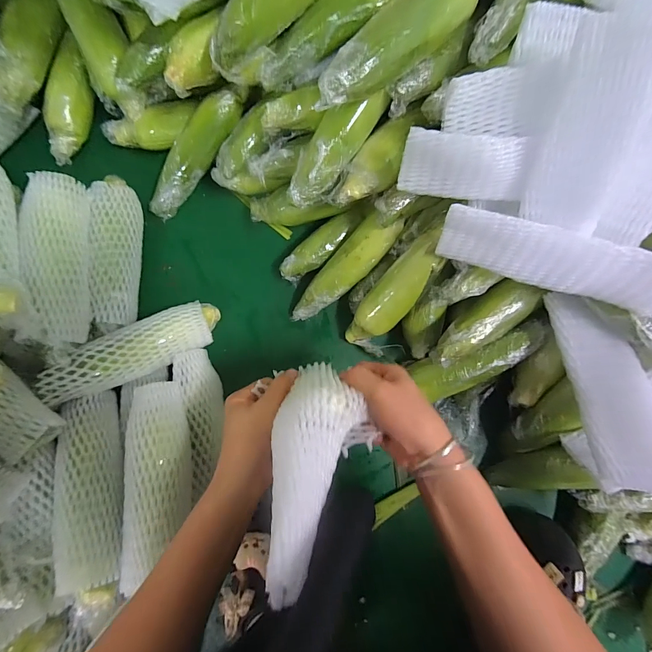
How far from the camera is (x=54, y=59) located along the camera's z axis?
0.45 m

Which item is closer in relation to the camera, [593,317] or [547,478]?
[593,317]

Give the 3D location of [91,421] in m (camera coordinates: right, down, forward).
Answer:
(-0.287, 0.114, 0.412)

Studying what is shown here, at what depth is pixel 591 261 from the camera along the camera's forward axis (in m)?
0.33

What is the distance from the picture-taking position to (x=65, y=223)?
0.39 m

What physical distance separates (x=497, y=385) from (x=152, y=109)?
647 mm

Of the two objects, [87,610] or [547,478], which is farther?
[547,478]

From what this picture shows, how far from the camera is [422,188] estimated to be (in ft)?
1.18

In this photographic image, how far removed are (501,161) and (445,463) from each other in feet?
0.92

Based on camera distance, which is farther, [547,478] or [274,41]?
[547,478]

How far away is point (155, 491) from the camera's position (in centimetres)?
36.6

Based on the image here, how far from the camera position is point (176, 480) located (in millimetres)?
377

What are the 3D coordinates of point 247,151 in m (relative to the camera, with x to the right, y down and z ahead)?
(-0.105, -0.233, 0.432)

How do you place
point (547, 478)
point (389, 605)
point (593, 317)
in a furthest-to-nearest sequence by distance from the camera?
point (389, 605) > point (547, 478) > point (593, 317)

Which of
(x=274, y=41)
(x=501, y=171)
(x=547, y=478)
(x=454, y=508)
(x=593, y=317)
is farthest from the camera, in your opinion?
(x=547, y=478)

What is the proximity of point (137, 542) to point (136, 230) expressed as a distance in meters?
0.38

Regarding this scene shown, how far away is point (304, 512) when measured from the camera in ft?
0.76

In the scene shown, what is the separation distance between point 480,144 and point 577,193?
0.321 feet

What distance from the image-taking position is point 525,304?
42.7 centimetres

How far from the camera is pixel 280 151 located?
438 millimetres

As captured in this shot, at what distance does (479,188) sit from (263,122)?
0.27m

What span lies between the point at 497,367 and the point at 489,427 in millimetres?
121

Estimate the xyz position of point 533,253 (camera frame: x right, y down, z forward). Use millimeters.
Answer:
(209, -75, 346)
